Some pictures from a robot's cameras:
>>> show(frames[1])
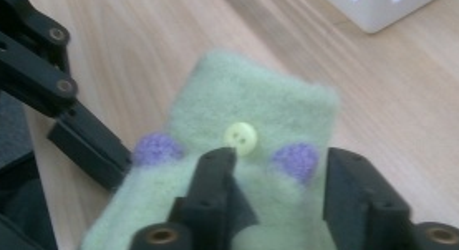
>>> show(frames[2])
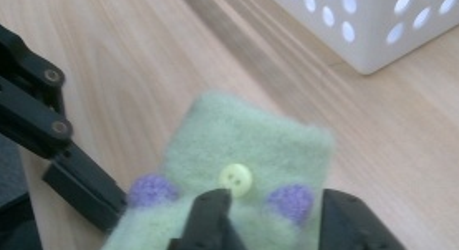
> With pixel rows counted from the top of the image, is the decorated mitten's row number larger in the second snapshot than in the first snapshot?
yes
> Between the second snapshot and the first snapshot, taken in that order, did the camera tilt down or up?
down
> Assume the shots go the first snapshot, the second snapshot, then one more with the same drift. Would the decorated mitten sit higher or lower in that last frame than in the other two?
lower
